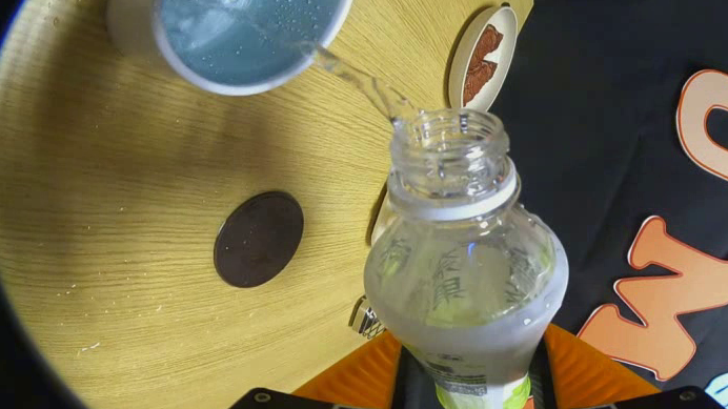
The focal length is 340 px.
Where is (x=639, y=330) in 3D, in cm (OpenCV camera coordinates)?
(50.9, 31.2, 47.9)

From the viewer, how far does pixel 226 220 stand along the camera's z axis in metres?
0.26

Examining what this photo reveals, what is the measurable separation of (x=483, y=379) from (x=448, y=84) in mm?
429

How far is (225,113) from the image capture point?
214 millimetres

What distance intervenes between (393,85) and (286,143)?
0.15m

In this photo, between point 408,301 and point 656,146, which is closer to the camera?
point 408,301

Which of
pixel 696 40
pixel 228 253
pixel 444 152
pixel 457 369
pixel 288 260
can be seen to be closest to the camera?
pixel 444 152

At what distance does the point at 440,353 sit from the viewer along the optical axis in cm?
9.0

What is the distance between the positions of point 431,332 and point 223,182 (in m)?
0.20

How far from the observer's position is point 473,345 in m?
0.08

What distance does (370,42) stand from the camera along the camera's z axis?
28.7 cm

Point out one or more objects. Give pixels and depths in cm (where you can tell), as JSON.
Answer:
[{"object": "wooden table", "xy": [112, 208]}, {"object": "bottle", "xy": [464, 281], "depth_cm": 8.2}, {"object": "dark round disc", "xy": [260, 238], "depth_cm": 29.3}, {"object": "thin clear stream", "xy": [355, 77]}]

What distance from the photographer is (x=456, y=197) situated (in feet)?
0.25

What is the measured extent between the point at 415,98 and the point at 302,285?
0.949ft

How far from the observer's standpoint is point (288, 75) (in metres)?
0.12

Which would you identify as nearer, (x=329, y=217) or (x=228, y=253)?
(x=228, y=253)

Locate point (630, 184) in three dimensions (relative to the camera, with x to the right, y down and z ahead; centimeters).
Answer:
(49.3, -3.7, 50.5)

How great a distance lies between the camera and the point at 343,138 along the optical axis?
0.34 metres
